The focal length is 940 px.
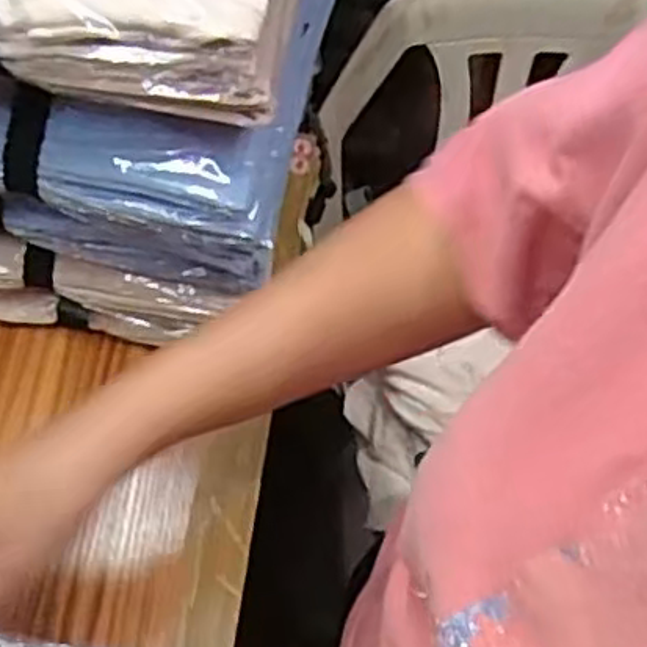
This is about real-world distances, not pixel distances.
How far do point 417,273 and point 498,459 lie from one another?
15.3cm

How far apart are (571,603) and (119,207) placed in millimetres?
308

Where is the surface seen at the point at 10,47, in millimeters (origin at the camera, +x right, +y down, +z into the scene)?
(-139, -122, 405)

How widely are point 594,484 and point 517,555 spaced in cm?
3.1

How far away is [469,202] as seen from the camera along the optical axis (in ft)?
1.34

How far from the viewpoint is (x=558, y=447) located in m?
0.26

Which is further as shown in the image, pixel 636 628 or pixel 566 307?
pixel 566 307

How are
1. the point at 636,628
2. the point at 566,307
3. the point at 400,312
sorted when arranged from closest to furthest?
the point at 636,628 → the point at 566,307 → the point at 400,312

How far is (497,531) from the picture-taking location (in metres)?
0.27

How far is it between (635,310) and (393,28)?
0.75m

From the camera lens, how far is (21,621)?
476 mm

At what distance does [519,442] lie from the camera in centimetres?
27.3

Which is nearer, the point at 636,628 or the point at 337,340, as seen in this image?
the point at 636,628

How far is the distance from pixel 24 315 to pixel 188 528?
0.569 feet

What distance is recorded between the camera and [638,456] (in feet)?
0.79

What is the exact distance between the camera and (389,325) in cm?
42.2

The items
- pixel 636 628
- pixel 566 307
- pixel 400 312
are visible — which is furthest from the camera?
pixel 400 312

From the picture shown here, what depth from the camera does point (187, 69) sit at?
0.40m

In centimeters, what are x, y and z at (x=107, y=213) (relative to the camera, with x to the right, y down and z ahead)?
(-11.3, -5.7, 47.9)

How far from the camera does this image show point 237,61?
0.40m

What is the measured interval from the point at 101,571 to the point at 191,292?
0.17m

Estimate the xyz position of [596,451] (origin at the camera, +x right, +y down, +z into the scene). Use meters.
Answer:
(0.069, 0.033, 0.251)
